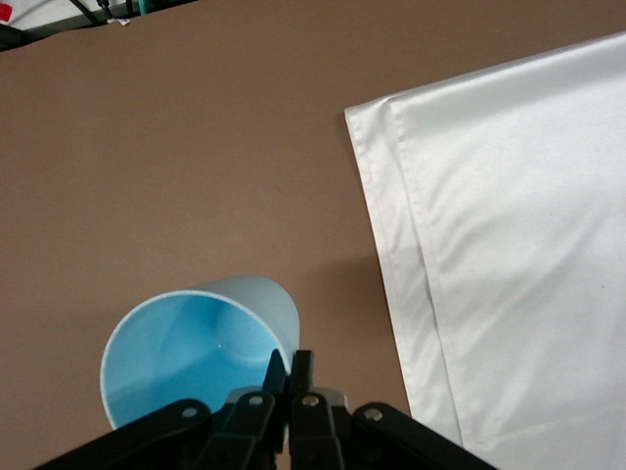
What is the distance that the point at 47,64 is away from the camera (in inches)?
16.33

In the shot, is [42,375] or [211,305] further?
[42,375]

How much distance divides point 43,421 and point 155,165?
30.6 centimetres

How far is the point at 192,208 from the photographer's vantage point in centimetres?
39.9

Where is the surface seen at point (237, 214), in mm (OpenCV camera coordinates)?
(-82, -25, 394)

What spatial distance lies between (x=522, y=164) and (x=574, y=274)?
0.382ft

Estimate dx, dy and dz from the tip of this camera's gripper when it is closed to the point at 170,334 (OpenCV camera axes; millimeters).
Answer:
(-61, -16, 21)

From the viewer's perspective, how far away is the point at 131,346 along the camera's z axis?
16.0 centimetres

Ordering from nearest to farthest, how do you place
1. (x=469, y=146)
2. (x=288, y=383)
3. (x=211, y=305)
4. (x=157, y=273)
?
1. (x=288, y=383)
2. (x=211, y=305)
3. (x=469, y=146)
4. (x=157, y=273)

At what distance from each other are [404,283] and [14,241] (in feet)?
1.403

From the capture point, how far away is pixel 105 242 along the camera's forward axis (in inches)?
16.05

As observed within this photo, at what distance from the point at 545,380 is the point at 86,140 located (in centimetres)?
53.4

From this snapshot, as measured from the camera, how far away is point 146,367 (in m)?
0.168

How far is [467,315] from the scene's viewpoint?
0.371 metres

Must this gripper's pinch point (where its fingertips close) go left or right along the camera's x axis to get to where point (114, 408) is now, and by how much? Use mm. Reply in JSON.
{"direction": "left", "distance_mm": 69}

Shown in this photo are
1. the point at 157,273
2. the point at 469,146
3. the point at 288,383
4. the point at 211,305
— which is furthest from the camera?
the point at 157,273

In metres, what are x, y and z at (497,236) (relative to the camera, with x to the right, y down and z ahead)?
(0.177, -0.003, 0.368)

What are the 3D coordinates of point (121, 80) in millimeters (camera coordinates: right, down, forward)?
(-210, -171, 407)

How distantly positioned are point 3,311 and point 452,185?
19.76 inches

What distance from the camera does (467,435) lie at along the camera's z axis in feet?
1.215

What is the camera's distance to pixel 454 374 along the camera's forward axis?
37.2 centimetres

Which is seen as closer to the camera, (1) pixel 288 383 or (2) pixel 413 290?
(1) pixel 288 383

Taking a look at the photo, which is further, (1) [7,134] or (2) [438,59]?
(1) [7,134]

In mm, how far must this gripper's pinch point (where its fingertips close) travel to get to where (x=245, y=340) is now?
67

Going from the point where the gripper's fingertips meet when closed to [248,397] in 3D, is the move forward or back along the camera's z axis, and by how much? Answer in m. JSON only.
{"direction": "back", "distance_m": 0.045}

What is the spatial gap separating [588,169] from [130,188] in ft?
1.518

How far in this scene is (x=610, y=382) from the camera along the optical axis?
0.358 metres
